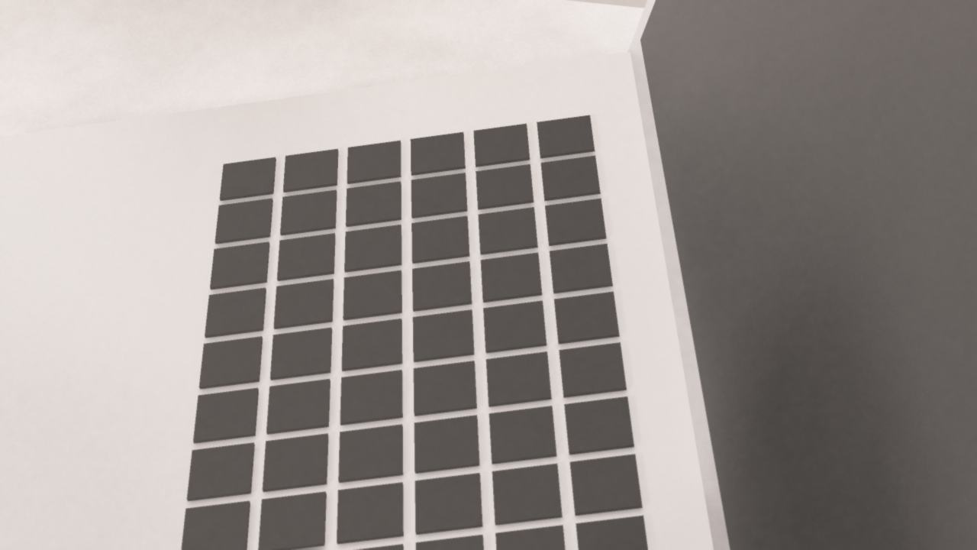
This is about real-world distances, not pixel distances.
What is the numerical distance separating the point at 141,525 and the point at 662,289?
147 millimetres

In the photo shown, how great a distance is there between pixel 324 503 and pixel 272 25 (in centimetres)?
22.7

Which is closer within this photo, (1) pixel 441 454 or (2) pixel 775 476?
(2) pixel 775 476

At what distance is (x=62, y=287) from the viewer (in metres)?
0.502

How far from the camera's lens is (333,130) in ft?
1.764

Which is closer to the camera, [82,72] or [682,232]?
[682,232]

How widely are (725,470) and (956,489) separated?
0.111 metres

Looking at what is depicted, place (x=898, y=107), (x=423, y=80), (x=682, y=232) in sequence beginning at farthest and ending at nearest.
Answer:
(x=423, y=80)
(x=682, y=232)
(x=898, y=107)

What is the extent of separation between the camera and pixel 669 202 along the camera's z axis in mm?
479

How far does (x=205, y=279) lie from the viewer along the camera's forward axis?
49.6cm

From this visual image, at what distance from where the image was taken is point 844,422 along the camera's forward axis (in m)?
0.344

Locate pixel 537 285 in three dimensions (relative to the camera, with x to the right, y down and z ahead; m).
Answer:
(0.013, 0.003, 0.474)

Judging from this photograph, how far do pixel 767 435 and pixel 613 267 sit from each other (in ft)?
0.344

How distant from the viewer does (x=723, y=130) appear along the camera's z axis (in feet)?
1.458

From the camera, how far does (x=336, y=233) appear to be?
0.503 m

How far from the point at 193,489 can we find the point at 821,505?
166mm

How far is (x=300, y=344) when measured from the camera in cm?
47.1

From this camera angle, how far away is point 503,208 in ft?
1.642

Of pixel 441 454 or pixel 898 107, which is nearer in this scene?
pixel 898 107

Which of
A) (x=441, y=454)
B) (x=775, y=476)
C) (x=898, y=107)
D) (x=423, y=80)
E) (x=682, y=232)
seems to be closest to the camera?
(x=898, y=107)

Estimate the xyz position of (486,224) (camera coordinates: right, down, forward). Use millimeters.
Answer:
(-1, -14, 495)

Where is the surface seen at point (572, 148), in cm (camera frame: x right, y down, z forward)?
(2.4, -3.7, 51.4)

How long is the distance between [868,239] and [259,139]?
9.58 inches
